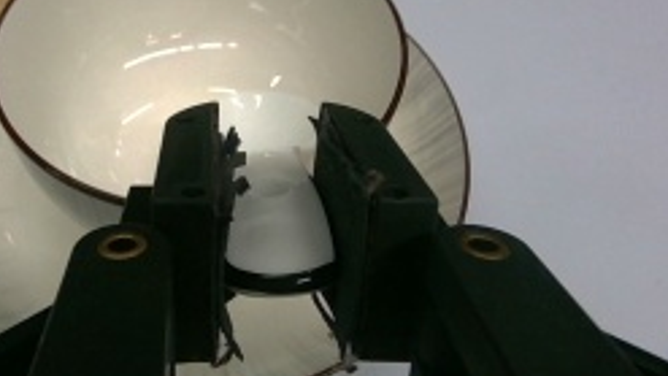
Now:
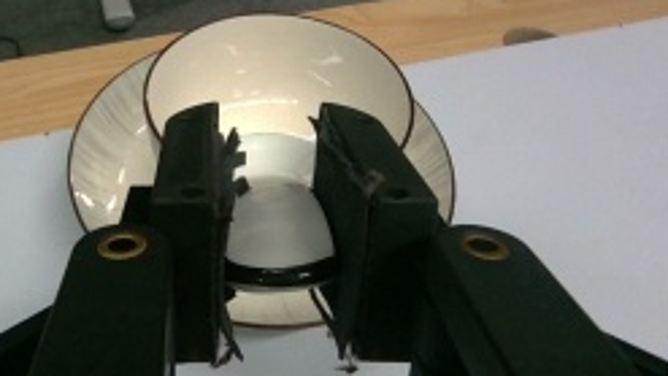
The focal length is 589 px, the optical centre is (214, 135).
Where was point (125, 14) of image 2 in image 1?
out of view
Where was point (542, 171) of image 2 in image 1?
[583, 126]
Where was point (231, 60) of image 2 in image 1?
out of view
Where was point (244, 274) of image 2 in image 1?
on the gripper
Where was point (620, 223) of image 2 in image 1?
out of view
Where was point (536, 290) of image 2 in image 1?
on the gripper
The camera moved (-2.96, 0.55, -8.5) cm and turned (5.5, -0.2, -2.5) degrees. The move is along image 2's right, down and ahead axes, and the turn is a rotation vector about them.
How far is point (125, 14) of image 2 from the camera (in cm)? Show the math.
Same point in image 1: out of view, so can't triangulate
Estimated depth ~ 143.0 cm
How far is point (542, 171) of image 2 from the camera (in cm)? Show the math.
Same point in image 1: (583, 126)
Lens distortion: small
Without the rotation = (583, 126) rotated by (-5.5, 0.2, 2.5) degrees = (586, 199)
Parallax in x = 586 - 542 = 44 px
Pixels from centre = 586 - 214 = 372 px
Depth = (focal length * move right - pixels from centre * move ahead) / parallax = (589 * (-2.96) - 372 * (-8.5)) / 44 = (-1743.44 - (-3162)) / 44 = 1418.56 / 44 = 32.2 cm
